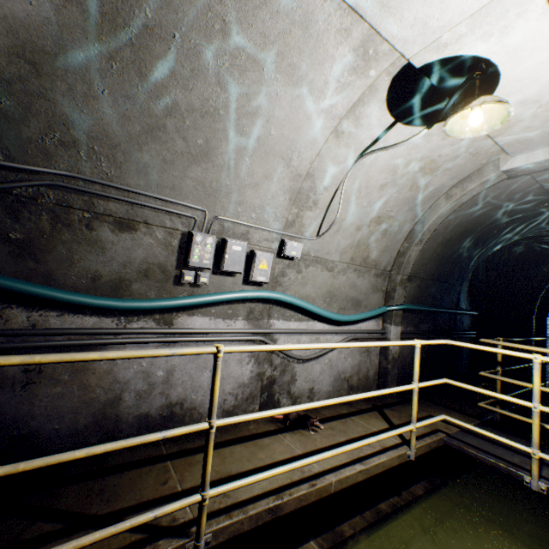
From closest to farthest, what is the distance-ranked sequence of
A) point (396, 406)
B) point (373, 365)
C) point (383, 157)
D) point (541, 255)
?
point (383, 157) → point (396, 406) → point (373, 365) → point (541, 255)

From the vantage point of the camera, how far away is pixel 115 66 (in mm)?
2123

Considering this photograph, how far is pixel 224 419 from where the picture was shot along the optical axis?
192cm

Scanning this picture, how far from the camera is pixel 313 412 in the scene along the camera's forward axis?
3963 millimetres

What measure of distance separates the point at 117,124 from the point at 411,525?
16.9 feet

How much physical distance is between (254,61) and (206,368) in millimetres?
3166

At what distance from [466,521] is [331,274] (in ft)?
11.7

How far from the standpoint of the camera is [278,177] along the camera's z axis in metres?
3.28

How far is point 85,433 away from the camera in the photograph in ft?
8.54

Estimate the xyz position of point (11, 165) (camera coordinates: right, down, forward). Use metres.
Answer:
(-1.95, -0.80, 2.03)

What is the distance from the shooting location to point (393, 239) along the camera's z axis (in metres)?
4.79

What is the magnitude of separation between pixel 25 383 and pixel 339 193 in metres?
3.91

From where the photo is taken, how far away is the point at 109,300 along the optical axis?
8.48ft

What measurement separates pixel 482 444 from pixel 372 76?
4.46 metres

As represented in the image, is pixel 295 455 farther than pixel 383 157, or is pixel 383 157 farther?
pixel 383 157

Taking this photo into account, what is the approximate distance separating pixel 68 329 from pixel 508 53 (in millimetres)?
4384

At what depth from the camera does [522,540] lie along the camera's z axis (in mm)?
3240

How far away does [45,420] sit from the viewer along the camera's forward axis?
243 cm

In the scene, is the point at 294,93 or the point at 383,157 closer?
the point at 294,93

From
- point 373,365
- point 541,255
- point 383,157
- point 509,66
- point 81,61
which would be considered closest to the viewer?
point 81,61

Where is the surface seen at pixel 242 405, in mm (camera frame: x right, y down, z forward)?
(-416, 1691, 3549)

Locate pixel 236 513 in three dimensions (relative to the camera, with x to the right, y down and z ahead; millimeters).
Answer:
(-283, 1770, 2033)

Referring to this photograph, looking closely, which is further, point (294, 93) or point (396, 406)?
point (396, 406)
